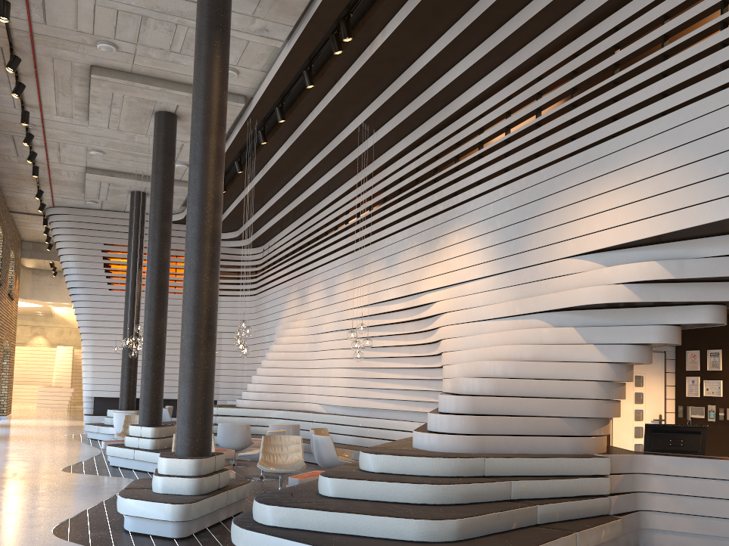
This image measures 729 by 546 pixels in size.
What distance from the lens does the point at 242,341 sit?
1108cm

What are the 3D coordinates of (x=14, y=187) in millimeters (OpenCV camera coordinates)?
(-8791, -2116, 17029)

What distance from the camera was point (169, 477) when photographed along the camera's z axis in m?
6.49

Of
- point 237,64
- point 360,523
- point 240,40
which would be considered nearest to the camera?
point 360,523

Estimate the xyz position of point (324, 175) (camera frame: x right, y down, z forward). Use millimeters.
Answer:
(-789, -1910, 13388)

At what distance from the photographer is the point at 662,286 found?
6050 mm

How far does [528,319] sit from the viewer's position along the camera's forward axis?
731cm

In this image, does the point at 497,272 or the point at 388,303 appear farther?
the point at 388,303

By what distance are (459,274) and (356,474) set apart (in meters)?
3.85

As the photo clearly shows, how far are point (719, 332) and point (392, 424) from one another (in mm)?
5295

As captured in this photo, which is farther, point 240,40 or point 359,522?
point 240,40

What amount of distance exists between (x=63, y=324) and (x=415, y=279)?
3259 cm

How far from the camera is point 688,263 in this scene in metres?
5.84

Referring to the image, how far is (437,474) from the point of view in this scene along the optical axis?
5.60 metres

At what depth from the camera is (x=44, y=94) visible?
11.4 meters

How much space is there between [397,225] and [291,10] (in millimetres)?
3599

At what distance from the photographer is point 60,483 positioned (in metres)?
9.00

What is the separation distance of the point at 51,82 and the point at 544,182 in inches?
318

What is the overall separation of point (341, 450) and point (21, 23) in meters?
7.65

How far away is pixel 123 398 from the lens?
51.3 feet

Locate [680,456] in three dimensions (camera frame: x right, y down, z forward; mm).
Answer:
(3084, 1788, 6376)

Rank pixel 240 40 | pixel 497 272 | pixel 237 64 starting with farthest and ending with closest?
pixel 237 64, pixel 240 40, pixel 497 272

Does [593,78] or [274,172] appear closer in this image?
[593,78]
